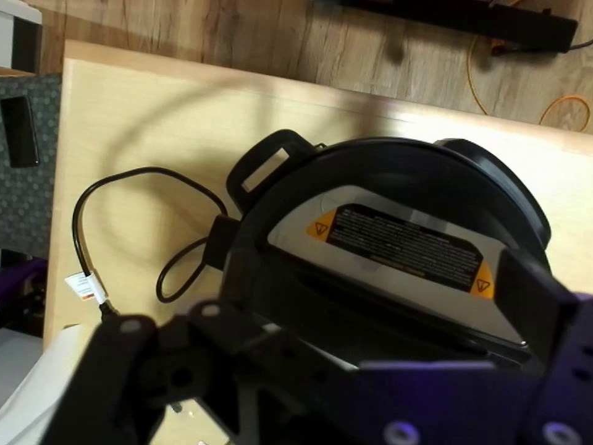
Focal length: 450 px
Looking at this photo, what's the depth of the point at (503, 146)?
~0.559 metres

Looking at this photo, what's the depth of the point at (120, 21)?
~1.470 metres

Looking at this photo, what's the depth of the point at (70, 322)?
~0.679 metres

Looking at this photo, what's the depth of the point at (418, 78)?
~1.364 metres

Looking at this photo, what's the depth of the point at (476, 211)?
~0.324 metres

